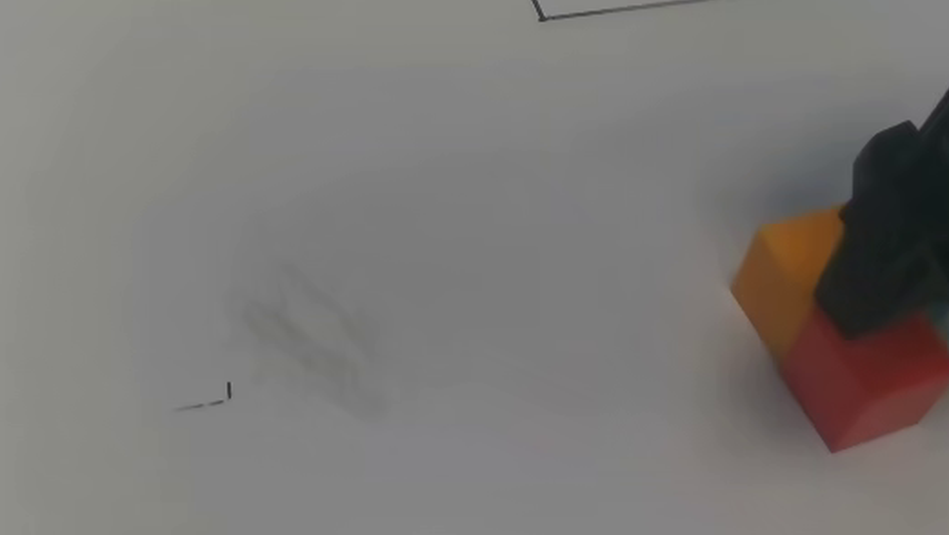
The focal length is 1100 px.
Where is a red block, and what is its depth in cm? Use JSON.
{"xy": [868, 388], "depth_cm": 36.1}
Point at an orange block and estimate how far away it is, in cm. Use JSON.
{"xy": [786, 257], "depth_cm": 39.1}
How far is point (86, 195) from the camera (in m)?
0.43
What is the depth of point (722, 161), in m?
0.47
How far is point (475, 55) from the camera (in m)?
0.49
